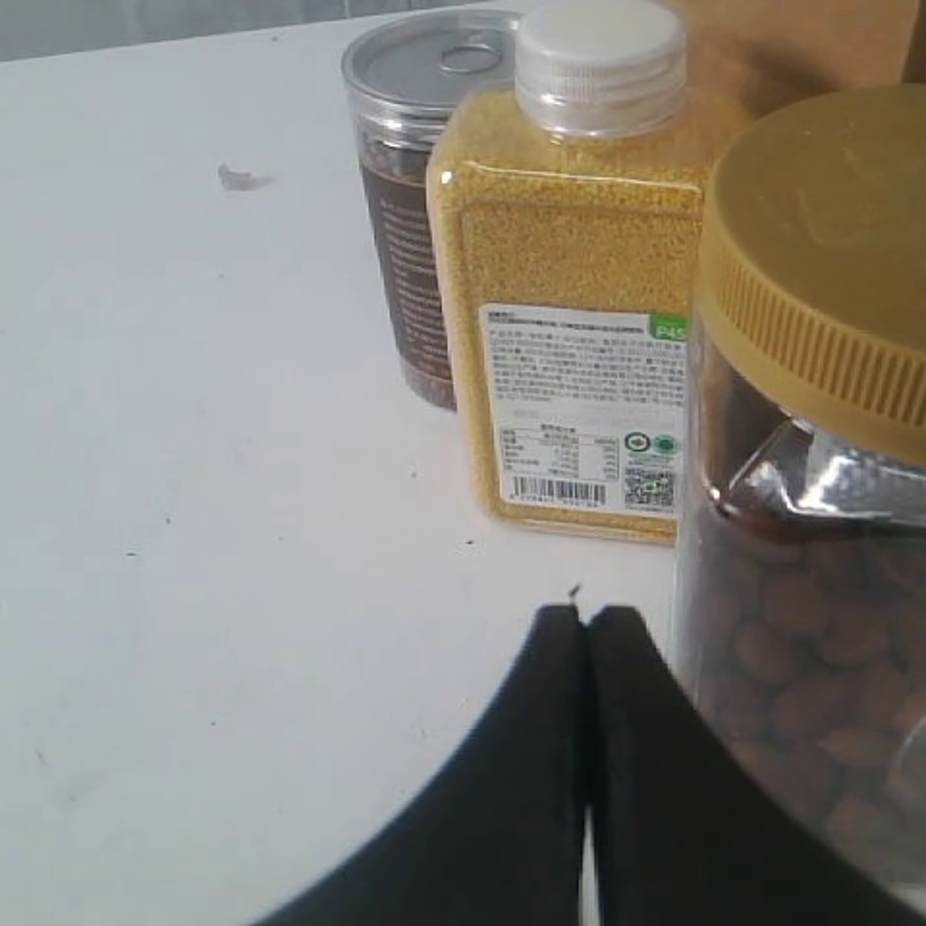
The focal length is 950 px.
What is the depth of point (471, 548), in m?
0.306
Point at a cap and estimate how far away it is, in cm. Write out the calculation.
Location: (602, 62)
Edges: (516, 68), (685, 68)
Size in the image = 685 - 516 = 169 px
True size ≈ 3.9 cm
Distance = focal length * true size / size in the image = 950 * 3.9 / 169 = 21.9 cm
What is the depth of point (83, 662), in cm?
27.7
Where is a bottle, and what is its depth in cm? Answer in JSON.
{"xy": [568, 178], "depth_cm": 21.8}
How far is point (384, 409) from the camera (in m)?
0.359
